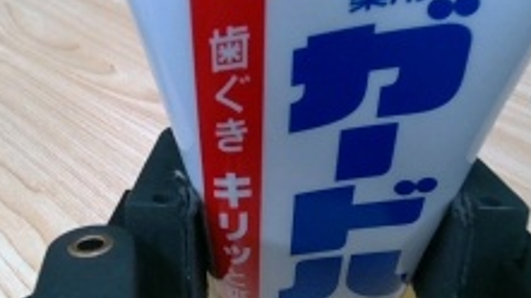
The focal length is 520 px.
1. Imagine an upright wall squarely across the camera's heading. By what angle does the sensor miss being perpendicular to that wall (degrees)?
About 42 deg
